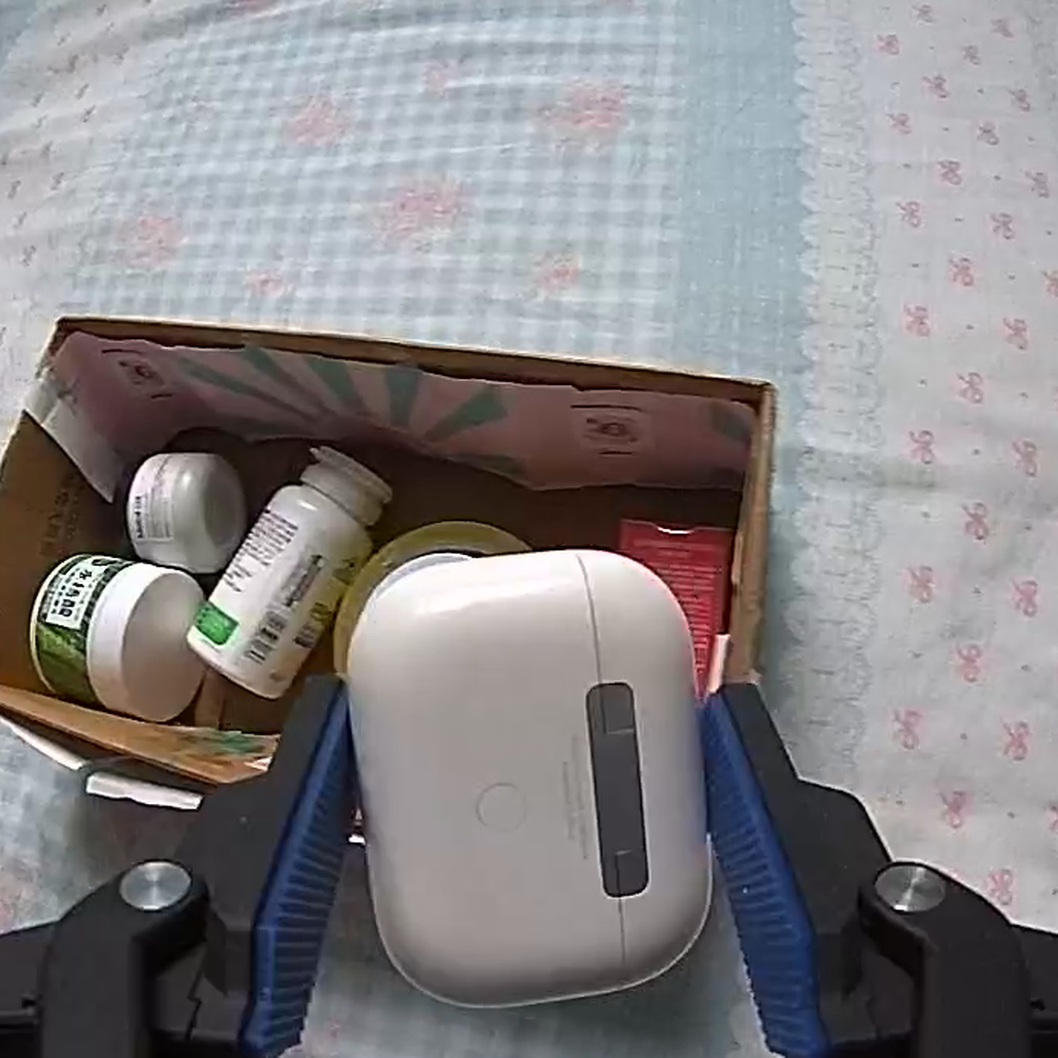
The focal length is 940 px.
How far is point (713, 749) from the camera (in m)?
0.101
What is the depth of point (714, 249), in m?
0.436
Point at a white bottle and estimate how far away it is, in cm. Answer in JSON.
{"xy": [295, 574], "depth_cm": 37.8}
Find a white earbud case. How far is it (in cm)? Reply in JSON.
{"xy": [532, 772], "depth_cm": 10.1}
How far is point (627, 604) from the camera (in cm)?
10.7
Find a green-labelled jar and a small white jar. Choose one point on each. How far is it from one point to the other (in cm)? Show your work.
Green-labelled jar: at (120, 635), depth ≈ 35.6 cm
Small white jar: at (184, 508), depth ≈ 39.1 cm
Gap in the image plane ≈ 5.4 cm
Depth gap = 39.1 − 35.6 = 3.5 cm
Straight-line distance = √(gap in the image plane² + depth gap²) = √(5.4² + 3.5²) = 6.4 cm
